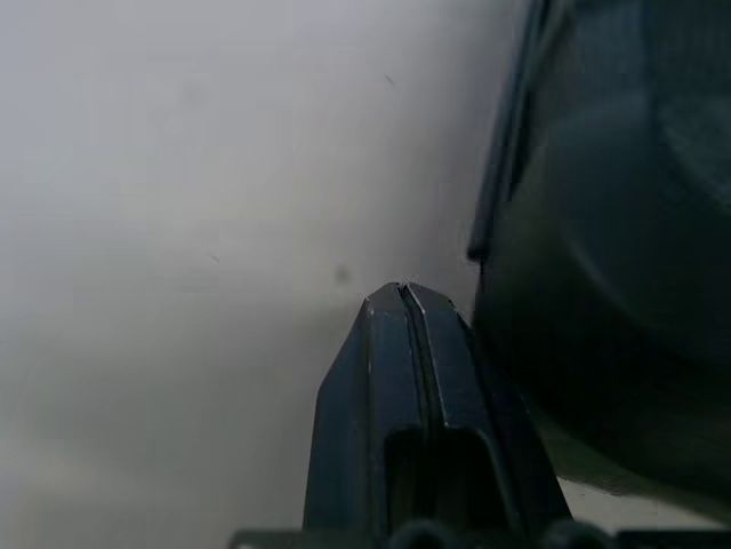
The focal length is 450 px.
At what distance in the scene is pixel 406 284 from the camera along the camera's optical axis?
0.088 m

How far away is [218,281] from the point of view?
0.106 metres

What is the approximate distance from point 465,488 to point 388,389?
1.7 cm

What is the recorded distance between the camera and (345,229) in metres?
0.111

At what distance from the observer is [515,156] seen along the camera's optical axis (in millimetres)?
88

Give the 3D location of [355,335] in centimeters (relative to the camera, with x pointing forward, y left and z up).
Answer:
(7.4, 0.1, -0.9)

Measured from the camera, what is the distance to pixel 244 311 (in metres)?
0.104

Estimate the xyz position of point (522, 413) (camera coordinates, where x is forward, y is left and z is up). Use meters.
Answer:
(0.063, -0.022, -0.019)

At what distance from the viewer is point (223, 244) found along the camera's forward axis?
0.108 metres

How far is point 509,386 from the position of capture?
6.6cm

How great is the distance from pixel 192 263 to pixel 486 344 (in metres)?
0.071

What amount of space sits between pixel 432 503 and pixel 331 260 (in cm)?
6.1

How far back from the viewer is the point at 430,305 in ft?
0.257

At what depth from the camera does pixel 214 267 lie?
10.7 centimetres

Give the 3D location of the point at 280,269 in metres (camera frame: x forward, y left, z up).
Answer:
(0.108, 0.020, 0.002)
